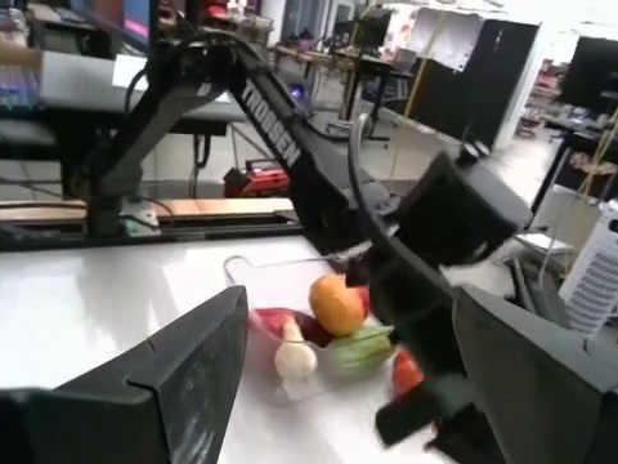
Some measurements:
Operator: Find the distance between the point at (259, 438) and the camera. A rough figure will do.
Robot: Approx. 434 mm
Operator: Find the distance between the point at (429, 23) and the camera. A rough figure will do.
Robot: Approx. 5862 mm
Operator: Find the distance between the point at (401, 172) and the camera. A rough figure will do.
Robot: Approx. 4823 mm
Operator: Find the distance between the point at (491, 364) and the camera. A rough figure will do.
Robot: Approx. 87 mm
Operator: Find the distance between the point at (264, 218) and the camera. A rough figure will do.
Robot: Approx. 897 mm
